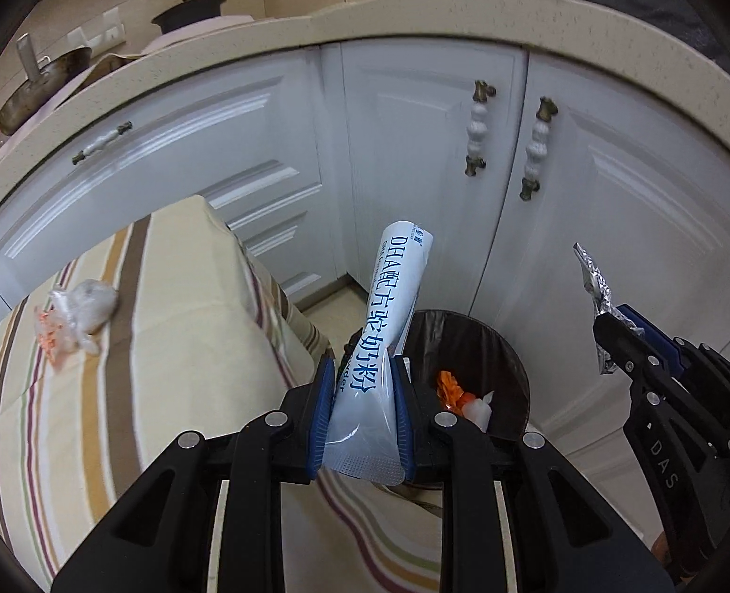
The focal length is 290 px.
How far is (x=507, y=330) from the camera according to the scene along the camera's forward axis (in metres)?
0.44

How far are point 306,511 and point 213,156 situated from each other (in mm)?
548

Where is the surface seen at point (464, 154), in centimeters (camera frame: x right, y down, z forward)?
(13.0, -18.6, 33.2)

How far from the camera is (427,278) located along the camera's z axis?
1.834ft

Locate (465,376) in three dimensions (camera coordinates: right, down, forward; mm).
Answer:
(173, 138, 466)

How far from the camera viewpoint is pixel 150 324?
0.17 m

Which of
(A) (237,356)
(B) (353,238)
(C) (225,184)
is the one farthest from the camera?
(B) (353,238)

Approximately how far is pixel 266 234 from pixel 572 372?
0.66m

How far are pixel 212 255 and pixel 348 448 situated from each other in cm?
19.7

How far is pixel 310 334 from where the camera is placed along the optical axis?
22.28 inches

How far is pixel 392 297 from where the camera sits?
13.0 cm

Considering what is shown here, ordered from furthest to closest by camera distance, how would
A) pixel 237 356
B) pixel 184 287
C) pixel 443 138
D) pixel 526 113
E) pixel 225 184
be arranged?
pixel 225 184
pixel 443 138
pixel 526 113
pixel 184 287
pixel 237 356

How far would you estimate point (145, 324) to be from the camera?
173 mm

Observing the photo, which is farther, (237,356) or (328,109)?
(328,109)

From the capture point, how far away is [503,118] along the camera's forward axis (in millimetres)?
255

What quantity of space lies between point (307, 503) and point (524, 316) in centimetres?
39.2

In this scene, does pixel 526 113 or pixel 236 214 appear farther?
pixel 236 214

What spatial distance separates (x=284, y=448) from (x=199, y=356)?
11.9 centimetres

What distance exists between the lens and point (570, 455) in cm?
40.1

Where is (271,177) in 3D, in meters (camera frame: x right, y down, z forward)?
(-0.195, -0.248, 0.550)

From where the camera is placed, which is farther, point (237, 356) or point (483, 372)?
point (483, 372)

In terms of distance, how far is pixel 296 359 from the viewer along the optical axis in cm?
28.5

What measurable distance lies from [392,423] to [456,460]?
0.148 ft
